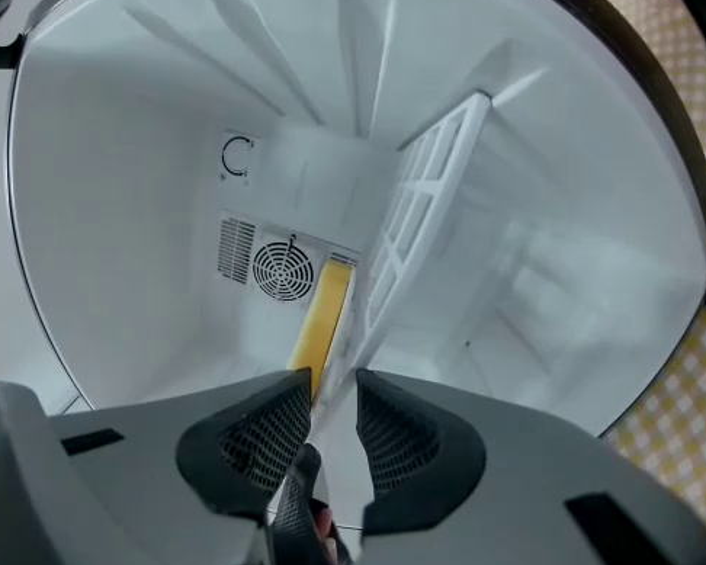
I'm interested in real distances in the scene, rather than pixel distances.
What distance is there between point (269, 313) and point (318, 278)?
0.326 ft

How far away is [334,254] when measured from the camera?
251 mm

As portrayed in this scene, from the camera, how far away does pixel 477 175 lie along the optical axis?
160mm

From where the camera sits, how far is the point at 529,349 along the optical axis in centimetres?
17.4

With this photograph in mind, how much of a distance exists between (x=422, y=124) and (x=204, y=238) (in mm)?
284

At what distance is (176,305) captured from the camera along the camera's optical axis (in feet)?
0.82

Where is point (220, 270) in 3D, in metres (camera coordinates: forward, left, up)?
(0.275, 0.186, 0.014)

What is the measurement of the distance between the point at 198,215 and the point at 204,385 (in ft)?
0.78

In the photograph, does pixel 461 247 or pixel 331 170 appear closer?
pixel 331 170

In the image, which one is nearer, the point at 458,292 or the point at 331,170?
the point at 331,170

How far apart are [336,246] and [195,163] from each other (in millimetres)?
194

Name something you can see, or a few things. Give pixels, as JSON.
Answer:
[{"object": "bread", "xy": [321, 318]}]

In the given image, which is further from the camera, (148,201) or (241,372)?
(241,372)

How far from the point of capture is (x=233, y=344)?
329 mm

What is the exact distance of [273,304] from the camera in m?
0.29

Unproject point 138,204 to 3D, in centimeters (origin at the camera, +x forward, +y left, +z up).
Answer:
(14.2, 19.9, 7.0)

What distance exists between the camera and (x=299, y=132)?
0.626 feet

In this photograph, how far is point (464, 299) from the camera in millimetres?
267
